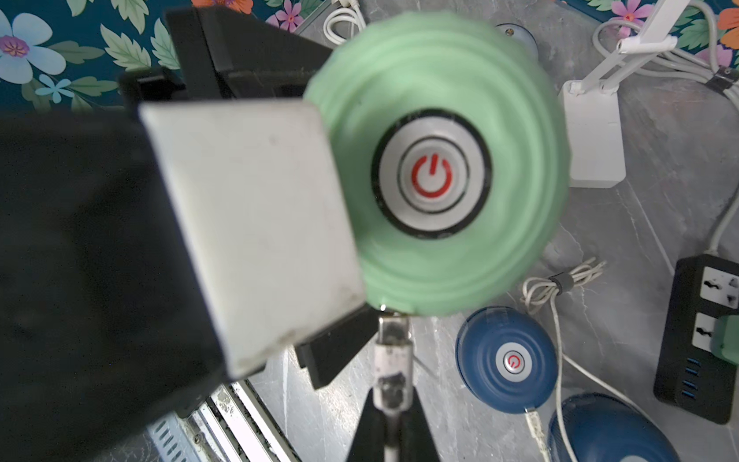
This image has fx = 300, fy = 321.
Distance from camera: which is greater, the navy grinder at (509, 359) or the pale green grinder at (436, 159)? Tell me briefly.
Farther: the navy grinder
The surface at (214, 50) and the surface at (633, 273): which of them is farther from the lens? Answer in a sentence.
The surface at (633, 273) lies farther out.
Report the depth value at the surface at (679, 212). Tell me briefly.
Estimated at 0.350 m.
